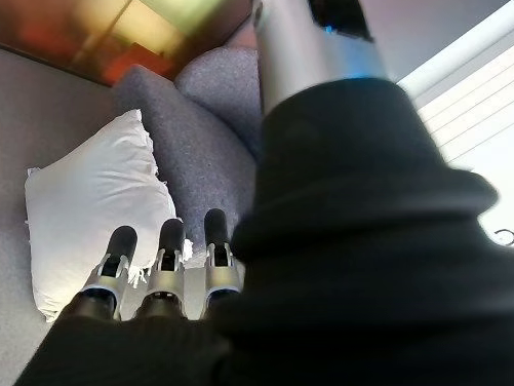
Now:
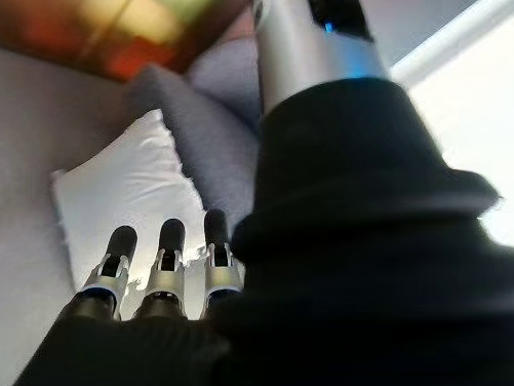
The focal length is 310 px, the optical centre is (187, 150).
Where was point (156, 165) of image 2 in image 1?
[130, 165]
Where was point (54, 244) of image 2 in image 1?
[18, 244]
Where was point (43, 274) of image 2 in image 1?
[1, 276]
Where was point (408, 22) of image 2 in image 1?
[408, 38]
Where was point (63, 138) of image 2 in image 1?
[45, 138]
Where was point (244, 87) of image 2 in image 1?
[235, 96]
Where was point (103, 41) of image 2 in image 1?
[98, 47]
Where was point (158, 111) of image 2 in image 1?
[138, 111]
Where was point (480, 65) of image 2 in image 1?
[486, 89]
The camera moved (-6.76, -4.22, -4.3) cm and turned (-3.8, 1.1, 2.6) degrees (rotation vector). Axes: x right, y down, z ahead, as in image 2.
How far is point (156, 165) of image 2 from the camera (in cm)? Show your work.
Match in image 1: (130, 165)
Lens distortion: small
Corrected for the turn = (130, 165) rotated by (3.8, -1.1, -2.6) degrees = (124, 147)
Parallax in x = 124 - 156 = -32 px
Pixels from centre = 124 - 187 = -63 px
Depth = (focal length * move right - pixels from centre * move ahead) / parallax = (310 * (-6.76) - (-63) * (-4.3)) / (-32) = (-2095.6 - 270.9) / (-32) = -2366.5 / (-32) = 74.0 cm
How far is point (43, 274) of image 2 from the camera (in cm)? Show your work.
Match in image 1: (1, 276)
Lens distortion: small
Corrected for the turn = (1, 276) rotated by (3.8, -1.1, -2.6) degrees = (3, 262)
Parallax in x = 3 - 43 = -40 px
Pixels from centre = 3 - 187 = -184 px
Depth = (focal length * move right - pixels from centre * move ahead) / parallax = (310 * (-6.76) - (-184) * (-4.3)) / (-40) = (-2095.6 - 791.2) / (-40) = -2886.8 / (-40) = 72.2 cm
